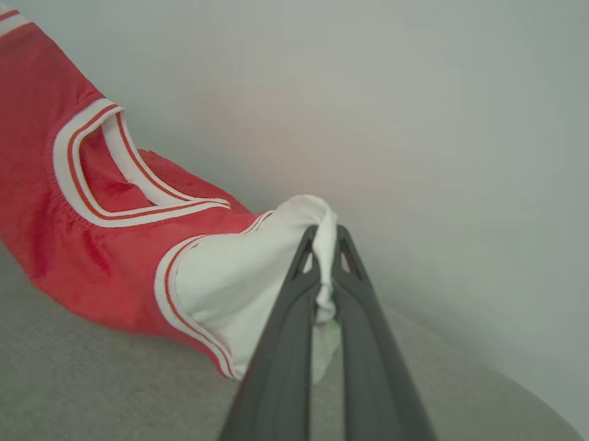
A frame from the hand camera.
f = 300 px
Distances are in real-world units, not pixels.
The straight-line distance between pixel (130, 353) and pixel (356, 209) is 31 cm.
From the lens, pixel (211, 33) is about 37 cm away.
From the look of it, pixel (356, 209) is 43 cm from the camera.
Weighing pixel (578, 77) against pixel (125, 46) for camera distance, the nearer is pixel (578, 77).
